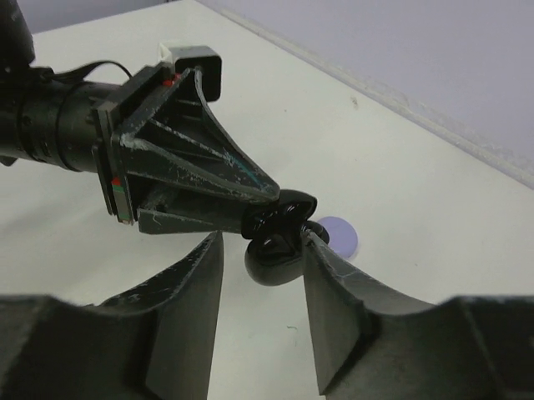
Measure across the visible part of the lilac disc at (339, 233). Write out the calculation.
Real size ≈ 4.5 cm
Edges: (331, 217), (351, 256)
Apparent size = sqrt((351 - 331)^2 + (256 - 217)^2) = 44 px
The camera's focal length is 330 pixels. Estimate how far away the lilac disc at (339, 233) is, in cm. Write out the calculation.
Distance from the camera = focal length * real size / apparent size = 330 * 4.5 / 44 = 33.8 cm
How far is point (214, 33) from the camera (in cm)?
60.8
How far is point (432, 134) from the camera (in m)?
0.504
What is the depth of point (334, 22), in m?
0.523
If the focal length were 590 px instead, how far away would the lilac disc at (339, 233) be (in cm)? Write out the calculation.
Distance from the camera = focal length * real size / apparent size = 590 * 4.5 / 44 = 60.3 cm
